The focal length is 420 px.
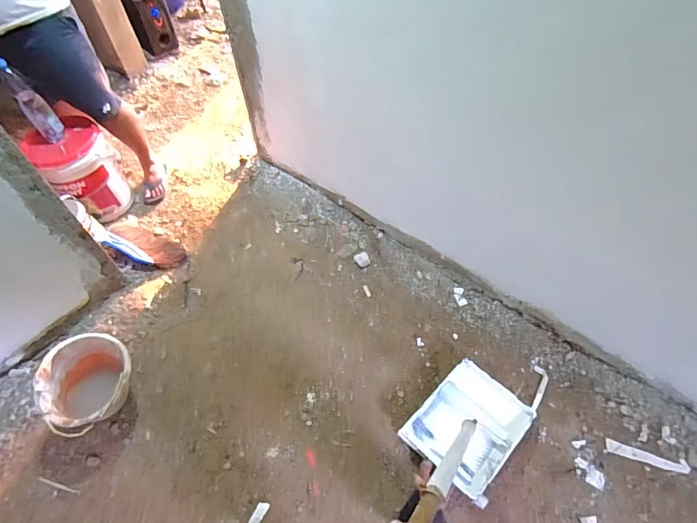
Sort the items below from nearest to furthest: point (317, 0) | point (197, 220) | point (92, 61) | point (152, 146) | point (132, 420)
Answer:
1. point (317, 0)
2. point (132, 420)
3. point (92, 61)
4. point (197, 220)
5. point (152, 146)

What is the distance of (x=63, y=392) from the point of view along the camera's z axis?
1.430m

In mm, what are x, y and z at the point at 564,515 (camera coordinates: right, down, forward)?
(646, 757, 1266)

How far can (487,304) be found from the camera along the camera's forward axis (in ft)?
5.392

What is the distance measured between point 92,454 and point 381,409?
97.0 cm

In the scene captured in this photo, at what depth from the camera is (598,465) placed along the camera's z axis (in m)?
1.335

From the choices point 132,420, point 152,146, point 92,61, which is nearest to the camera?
point 132,420

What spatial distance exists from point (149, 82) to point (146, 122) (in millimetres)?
304

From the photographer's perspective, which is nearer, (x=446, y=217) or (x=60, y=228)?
(x=60, y=228)

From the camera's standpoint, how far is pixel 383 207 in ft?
5.840

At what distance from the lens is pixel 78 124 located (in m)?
1.807

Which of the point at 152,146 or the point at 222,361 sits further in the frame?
the point at 152,146

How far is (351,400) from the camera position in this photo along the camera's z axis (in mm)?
1440

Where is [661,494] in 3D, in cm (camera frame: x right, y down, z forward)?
(93.0, 69.0, 125.8)

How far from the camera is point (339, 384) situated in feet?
4.804

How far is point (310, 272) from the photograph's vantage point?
172.1cm

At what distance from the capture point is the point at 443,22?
132.7 cm

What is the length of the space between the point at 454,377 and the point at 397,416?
0.231 metres

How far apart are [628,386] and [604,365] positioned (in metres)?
0.092

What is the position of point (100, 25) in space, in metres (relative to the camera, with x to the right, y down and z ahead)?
(-1.310, -1.245, 2.239)

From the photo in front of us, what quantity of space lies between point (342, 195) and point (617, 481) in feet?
4.606

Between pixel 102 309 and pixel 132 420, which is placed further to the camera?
pixel 102 309

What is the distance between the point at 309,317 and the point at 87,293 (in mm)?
862
